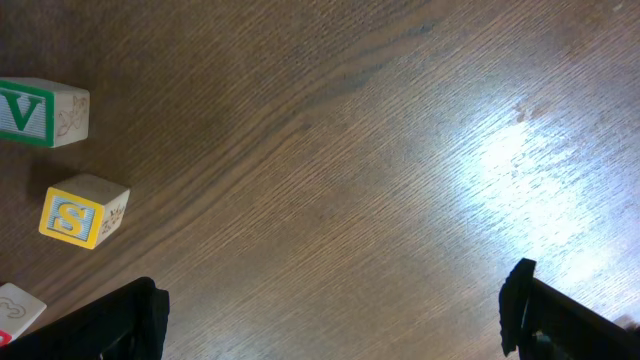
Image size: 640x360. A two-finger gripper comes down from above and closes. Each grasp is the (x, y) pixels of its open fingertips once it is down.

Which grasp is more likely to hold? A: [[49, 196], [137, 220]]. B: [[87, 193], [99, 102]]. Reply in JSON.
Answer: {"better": "A", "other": "finger_hits_object"}

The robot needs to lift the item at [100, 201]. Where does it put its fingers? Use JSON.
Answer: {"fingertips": [[95, 255], [120, 154]]}

